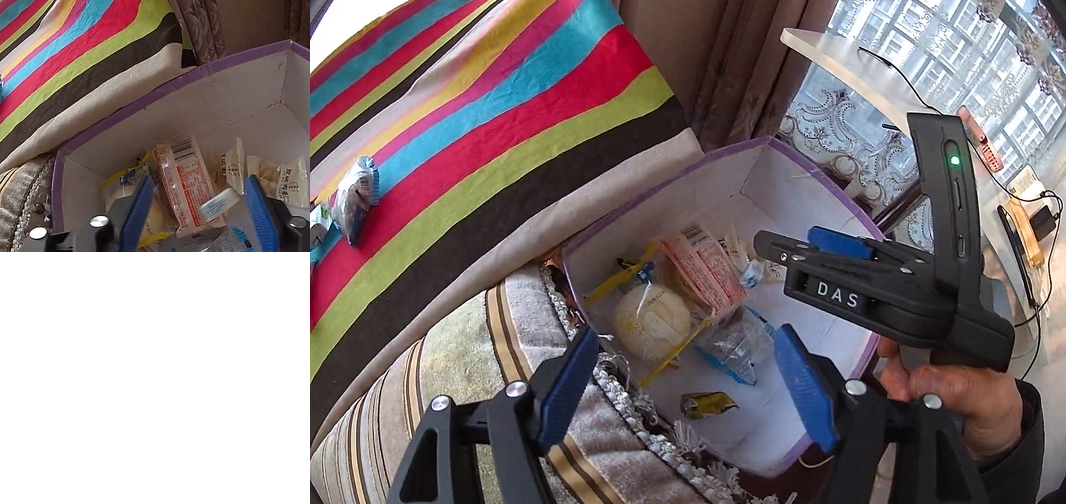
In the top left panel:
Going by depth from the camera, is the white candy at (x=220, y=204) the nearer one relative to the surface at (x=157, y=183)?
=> Yes.
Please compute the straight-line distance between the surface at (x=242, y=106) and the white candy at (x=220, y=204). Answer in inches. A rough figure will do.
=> Roughly 6 in.
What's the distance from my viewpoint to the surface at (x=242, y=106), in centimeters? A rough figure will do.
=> Roughly 27 cm.
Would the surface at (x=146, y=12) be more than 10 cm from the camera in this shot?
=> Yes.
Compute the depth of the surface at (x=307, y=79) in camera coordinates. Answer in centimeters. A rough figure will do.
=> Roughly 20 cm.
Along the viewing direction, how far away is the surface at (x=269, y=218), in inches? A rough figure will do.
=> Roughly 3 in.
